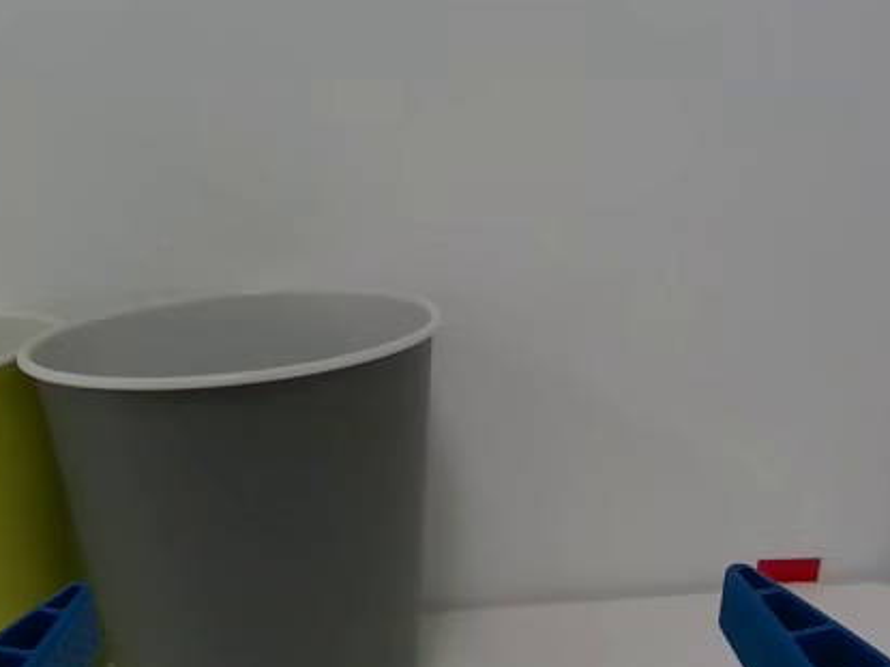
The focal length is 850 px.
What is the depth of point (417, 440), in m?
0.412
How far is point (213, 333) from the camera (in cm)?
51.5
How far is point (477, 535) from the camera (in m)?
0.575
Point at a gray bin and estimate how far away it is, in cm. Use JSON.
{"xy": [264, 567], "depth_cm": 37.0}
